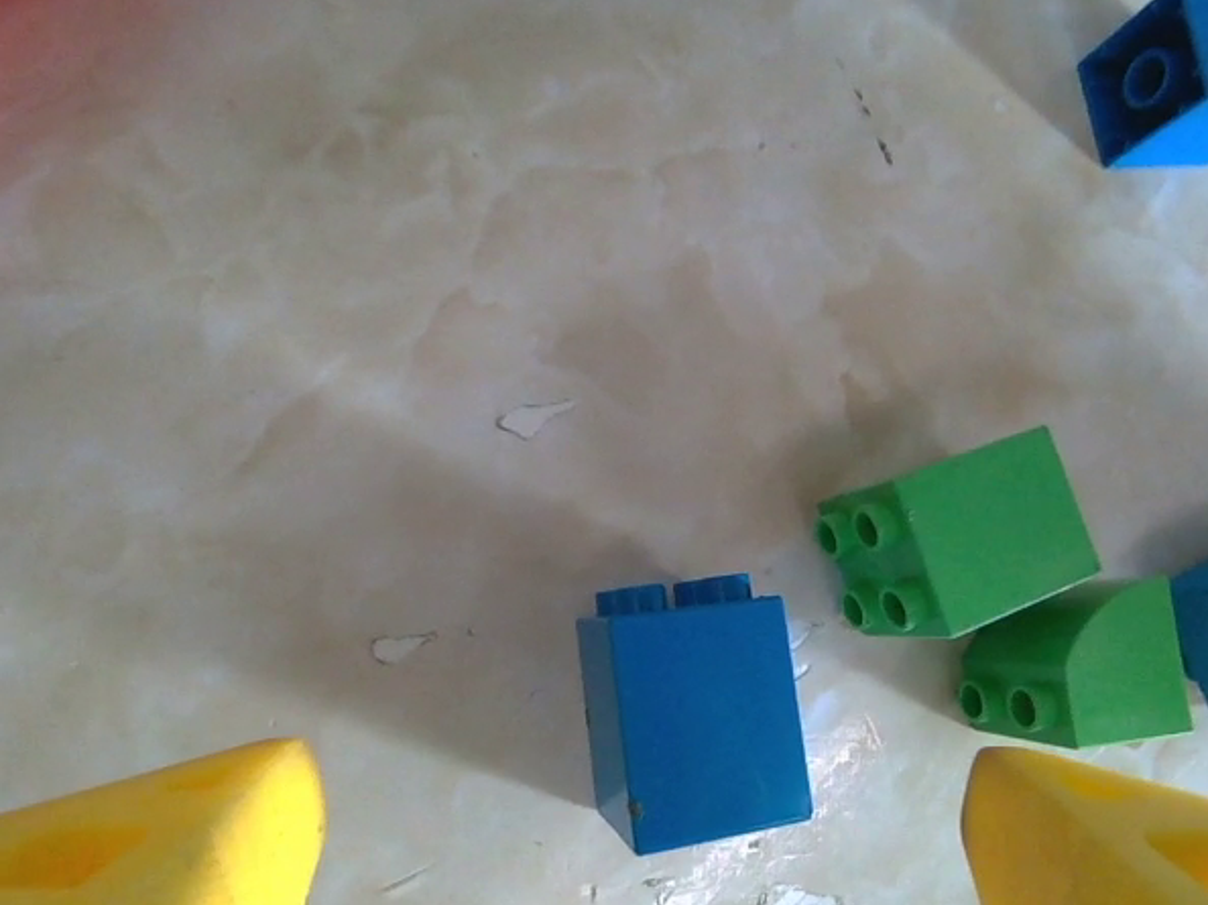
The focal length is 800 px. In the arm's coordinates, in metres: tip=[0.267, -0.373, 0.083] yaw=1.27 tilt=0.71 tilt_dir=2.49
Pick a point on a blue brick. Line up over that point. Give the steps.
Blue brick: pixel (696, 710)
Going straight down, the gripper lands at: (546, 732)
Gap right in the picture ~ 0.019 m
Gap up in the picture ~ 0.006 m
Picture right, in the arm's axes = (cos(yaw), sin(yaw)) = (cos(1.27), sin(1.27)) = (0.296, 0.955)
Picture up, in the arm's axes = (-sin(yaw), cos(yaw)) = (-0.955, 0.296)
Move = gap right * picture right + gap up * picture up = 0.019 * (0.296, 0.955) + 0.006 * (-0.955, 0.296) = (0.000, 0.020) m
New position = tip + move = (0.267, -0.373) + (0.000, 0.020) = (0.267, -0.353) m
Distance to move = sqrt(0.000**2 + 0.020**2) = 0.02000 m
Lined up before moving (within 0.02 m)? 0.02000 >= 0.02, so no
